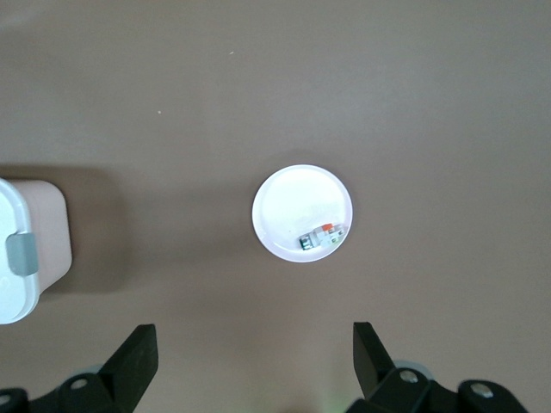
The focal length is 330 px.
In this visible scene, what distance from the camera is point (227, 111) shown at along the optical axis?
60.2 centimetres

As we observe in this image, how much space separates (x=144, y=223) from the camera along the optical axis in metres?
0.645

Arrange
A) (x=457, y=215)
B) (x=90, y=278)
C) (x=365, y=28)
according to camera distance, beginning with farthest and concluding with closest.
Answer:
(x=90, y=278)
(x=457, y=215)
(x=365, y=28)

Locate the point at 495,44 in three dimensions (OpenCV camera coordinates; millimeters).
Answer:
(377, -283, 570)

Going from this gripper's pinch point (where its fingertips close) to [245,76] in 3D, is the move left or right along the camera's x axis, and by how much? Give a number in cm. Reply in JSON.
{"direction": "left", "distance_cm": 4.5}

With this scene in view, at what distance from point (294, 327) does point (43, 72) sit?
67.4 centimetres

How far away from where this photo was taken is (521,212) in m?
0.625

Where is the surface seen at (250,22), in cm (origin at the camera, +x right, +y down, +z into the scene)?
(-4.7, -32.0, 57.2)

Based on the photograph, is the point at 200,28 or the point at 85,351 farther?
the point at 85,351

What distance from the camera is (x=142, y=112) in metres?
0.605

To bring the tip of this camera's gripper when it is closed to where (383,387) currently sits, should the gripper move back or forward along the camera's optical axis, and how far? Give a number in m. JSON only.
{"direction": "back", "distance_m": 0.063}

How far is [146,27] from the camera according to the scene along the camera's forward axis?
577 millimetres

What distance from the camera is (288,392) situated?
2.332 feet

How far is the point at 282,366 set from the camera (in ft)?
2.292

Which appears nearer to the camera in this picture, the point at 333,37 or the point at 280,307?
the point at 333,37

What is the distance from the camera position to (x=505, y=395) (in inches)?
3.67

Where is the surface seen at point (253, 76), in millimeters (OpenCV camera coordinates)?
(-42, -234, 589)

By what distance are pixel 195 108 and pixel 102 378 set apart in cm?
55.2

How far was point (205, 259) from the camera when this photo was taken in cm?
65.7

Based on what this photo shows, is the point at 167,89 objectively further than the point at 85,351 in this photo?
No

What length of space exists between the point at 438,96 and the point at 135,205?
1.949 ft

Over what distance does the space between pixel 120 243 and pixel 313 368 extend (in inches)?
18.64

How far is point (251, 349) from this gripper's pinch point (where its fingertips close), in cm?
58.1

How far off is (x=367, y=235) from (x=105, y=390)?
1.915 feet

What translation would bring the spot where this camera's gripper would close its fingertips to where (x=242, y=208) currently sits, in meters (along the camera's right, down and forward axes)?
(-0.056, -0.058, 0.472)

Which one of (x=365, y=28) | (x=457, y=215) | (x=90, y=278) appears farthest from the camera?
(x=90, y=278)

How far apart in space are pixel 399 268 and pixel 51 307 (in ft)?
2.347
